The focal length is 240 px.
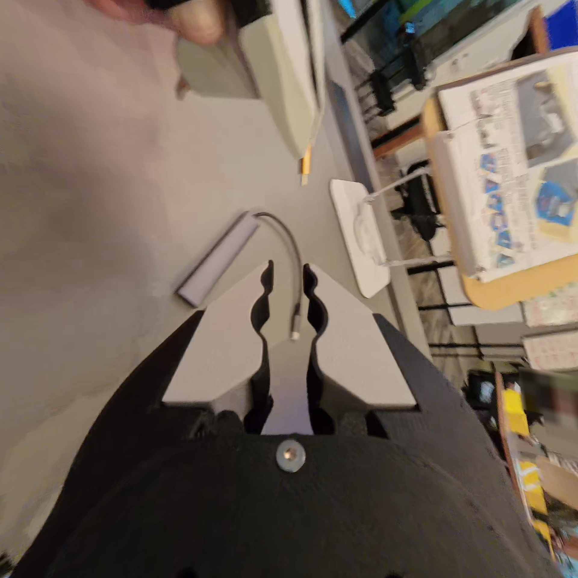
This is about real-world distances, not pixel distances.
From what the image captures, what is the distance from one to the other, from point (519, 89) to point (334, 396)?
1.729 feet

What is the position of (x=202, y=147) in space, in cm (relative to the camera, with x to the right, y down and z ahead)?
(-8.6, -14.1, 24.3)

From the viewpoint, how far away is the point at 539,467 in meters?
1.862

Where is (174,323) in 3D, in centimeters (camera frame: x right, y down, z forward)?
(-9.1, 2.7, 19.3)

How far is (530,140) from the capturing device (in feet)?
1.172

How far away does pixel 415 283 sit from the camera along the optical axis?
3289mm

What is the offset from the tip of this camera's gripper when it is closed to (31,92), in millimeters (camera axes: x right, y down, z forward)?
(-162, -108, 0)

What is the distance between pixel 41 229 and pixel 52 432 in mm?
117

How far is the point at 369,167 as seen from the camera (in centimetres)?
60.4

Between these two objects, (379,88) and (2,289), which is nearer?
(2,289)

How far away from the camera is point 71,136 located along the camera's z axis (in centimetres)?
16.4

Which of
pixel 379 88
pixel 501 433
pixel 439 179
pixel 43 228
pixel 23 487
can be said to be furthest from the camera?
pixel 379 88

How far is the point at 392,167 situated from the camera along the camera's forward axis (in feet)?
10.968

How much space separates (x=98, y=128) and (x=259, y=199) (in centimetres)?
15.5

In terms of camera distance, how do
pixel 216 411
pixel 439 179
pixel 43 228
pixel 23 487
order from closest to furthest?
pixel 216 411 < pixel 23 487 < pixel 43 228 < pixel 439 179

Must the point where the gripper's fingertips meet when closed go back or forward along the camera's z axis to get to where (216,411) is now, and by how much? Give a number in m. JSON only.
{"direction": "back", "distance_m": 0.090}

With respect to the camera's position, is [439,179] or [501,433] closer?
[439,179]

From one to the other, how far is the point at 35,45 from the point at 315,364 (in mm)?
265

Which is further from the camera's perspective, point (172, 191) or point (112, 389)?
point (172, 191)

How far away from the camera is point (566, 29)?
1.033m

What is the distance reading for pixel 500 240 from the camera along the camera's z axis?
368mm

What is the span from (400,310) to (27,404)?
626mm

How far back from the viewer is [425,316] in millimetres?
3384

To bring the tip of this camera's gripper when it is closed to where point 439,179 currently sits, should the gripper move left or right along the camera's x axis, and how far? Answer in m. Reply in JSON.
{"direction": "right", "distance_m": 0.221}

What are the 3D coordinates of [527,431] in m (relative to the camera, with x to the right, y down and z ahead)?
(1.918, 1.145, 1.947)

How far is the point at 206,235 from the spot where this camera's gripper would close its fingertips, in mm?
115

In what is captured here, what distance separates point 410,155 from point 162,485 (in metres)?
4.354
